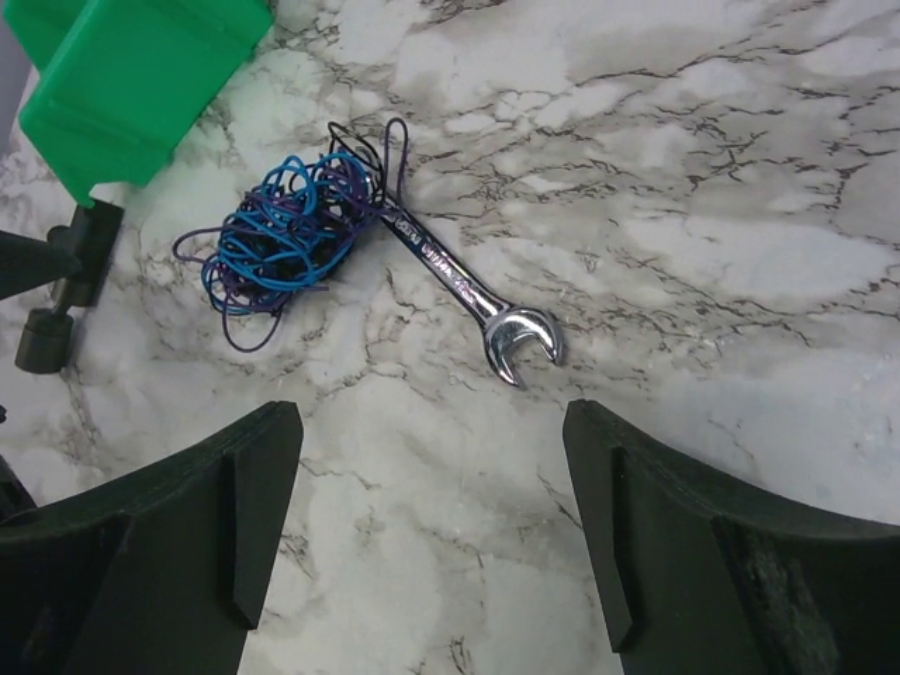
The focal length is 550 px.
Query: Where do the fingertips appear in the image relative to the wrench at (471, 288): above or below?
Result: below
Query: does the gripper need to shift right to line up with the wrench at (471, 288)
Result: yes
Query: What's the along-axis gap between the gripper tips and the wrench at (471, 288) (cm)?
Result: 7.5
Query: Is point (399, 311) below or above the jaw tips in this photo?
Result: above
